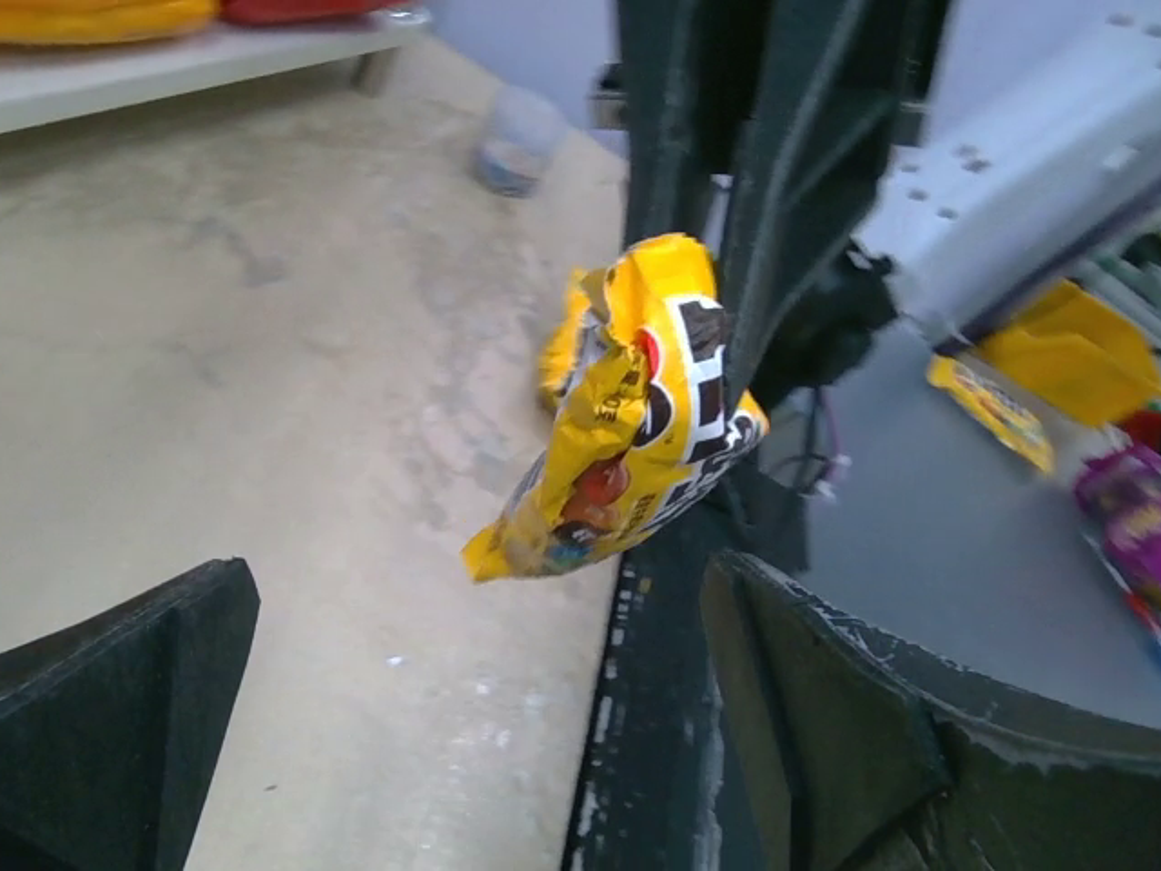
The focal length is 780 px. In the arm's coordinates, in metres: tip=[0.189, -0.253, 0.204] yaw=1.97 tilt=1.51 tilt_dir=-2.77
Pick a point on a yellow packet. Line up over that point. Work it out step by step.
Yellow packet: at (646, 443)
Spot straight below the gripper: (272, 811)
Error right in the picture ≈ 0.013 m
Error up in the picture ≈ 0.008 m
Picture right, in the arm's axes = (cos(yaw), sin(yaw)) = (cos(1.97), sin(1.97)) = (-0.389, 0.921)
Picture up, in the arm's axes = (-sin(yaw), cos(yaw)) = (-0.921, -0.389)
Move = error right × picture right + error up × picture up = 0.013 × (-0.389, 0.921) + 0.008 × (-0.921, -0.389) = (-0.012, 0.009) m
New position = tip + move = (0.189, -0.253) + (-0.012, 0.009) = (0.177, -0.244) m
Distance to move = √((-0.012)² + 0.009²) = 0.015 m
Already lined up (within 0.02 m)? 0.015 < 0.02, so yes
